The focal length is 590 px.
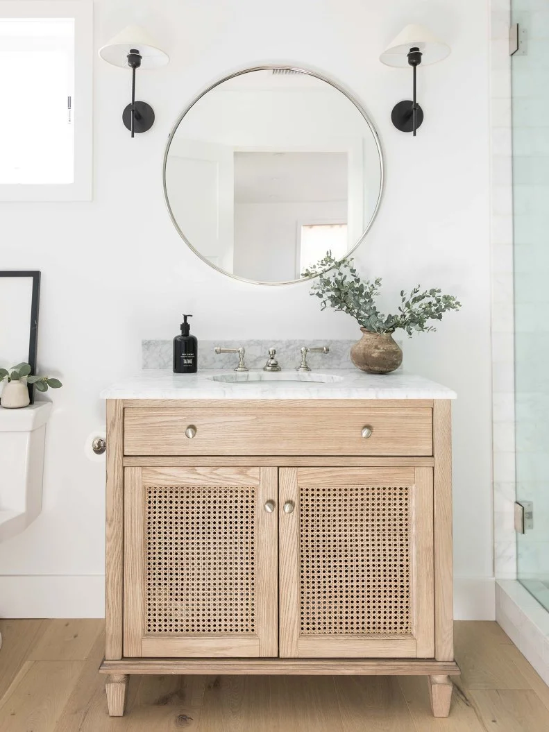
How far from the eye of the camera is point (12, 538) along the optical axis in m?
2.08

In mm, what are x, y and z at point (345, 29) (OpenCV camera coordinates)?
(249, -1184, 2066)

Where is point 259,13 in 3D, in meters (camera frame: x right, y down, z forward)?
(-0.05, -1.24, 2.07)

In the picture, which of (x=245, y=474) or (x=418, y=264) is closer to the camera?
(x=245, y=474)

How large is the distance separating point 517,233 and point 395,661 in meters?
1.44

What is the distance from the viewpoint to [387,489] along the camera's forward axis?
1.55 metres

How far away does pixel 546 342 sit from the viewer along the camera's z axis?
6.00 feet

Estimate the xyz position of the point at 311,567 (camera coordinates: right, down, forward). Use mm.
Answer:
(97, 532, 1547)

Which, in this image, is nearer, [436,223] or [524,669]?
[524,669]

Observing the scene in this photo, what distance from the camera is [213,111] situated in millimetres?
2062

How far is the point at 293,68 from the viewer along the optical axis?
206 centimetres

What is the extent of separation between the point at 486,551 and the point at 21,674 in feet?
5.19

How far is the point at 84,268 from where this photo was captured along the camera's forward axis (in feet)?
6.88

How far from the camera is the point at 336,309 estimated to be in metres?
2.02

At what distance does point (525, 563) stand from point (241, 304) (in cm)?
134

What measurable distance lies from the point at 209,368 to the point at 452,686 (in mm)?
1245

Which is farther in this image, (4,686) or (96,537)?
(96,537)

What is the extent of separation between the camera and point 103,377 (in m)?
2.11

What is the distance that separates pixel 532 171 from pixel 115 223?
1425 millimetres

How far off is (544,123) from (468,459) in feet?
3.73

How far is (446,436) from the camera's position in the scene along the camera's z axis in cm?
154
